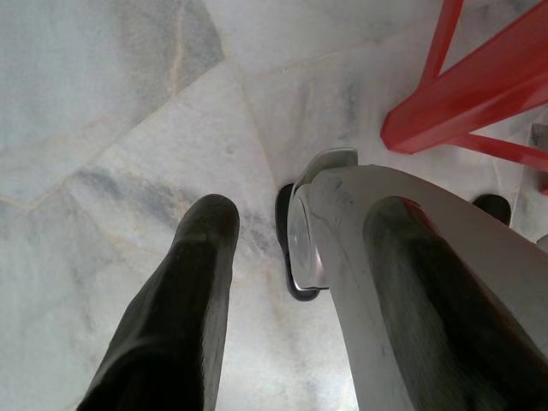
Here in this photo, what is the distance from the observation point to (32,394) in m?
0.636

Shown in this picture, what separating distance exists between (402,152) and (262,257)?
30.2cm

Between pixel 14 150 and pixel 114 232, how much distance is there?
230 millimetres

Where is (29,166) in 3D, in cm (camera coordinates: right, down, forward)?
(-44.0, -7.5, 61.7)

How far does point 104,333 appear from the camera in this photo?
0.628 meters

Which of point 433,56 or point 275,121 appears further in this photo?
point 275,121

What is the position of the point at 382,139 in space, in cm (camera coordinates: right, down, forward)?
(18.4, -11.9, 60.1)

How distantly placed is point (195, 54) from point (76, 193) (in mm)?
323

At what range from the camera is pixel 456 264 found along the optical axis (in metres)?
0.069

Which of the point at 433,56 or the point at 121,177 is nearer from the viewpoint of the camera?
the point at 433,56

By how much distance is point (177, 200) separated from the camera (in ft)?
2.014

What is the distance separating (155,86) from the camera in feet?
1.985

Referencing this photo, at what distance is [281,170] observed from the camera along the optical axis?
23.92 inches

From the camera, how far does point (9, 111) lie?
2.011ft

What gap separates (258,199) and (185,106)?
20.6 cm

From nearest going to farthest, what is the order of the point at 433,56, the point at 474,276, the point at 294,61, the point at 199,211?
the point at 474,276 < the point at 199,211 < the point at 433,56 < the point at 294,61

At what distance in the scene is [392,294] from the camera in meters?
0.082
